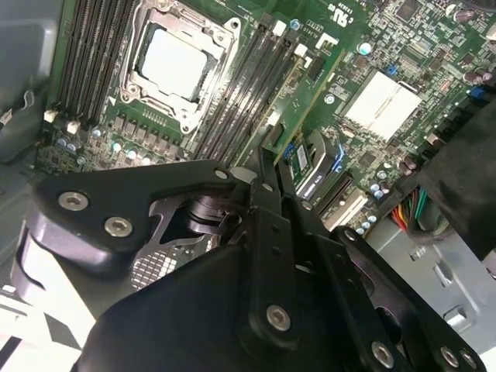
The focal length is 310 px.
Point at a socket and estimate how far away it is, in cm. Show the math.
Location: (174, 63)
Opposite edges: (126, 52), (222, 79)
Span in the image = sqrt((222 - 126)^2 + (79 - 52)^2) = 100 px
Actual span ≈ 7.7 cm
Distance from the camera = focal length * actual span / span in the image = 310 * 7.7 / 100 = 23.9 cm
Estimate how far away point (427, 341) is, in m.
0.083
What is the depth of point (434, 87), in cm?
23.7
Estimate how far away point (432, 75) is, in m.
0.233
